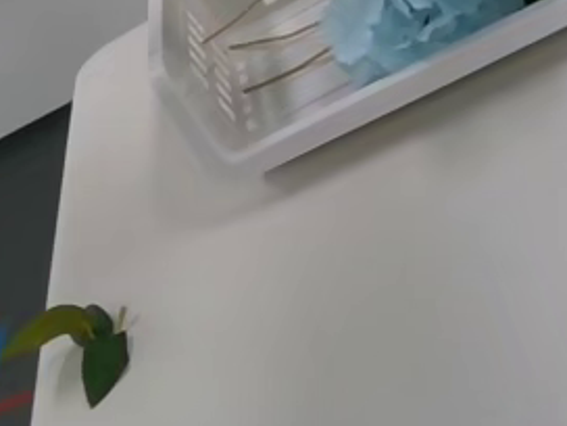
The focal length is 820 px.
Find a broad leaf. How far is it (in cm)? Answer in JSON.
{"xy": [103, 364], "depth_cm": 56.4}
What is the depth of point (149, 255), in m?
0.645
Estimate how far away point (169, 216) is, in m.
0.670
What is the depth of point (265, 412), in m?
0.470
